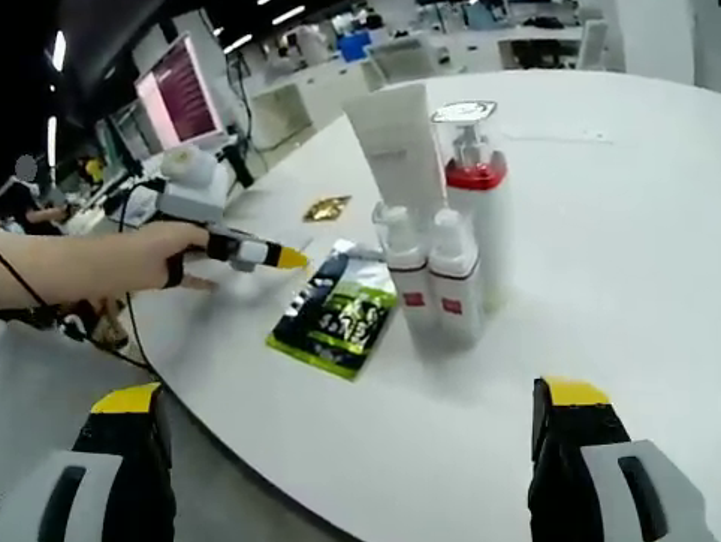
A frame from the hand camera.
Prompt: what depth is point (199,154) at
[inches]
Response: around 10.5 in

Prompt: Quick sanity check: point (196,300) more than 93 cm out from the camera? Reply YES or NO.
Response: NO

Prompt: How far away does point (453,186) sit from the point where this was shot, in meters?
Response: around 0.197 m

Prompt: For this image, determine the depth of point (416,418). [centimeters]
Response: around 21.4 cm

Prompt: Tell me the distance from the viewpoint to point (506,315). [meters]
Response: around 0.251 m

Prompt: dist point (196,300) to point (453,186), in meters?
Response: around 0.392 m

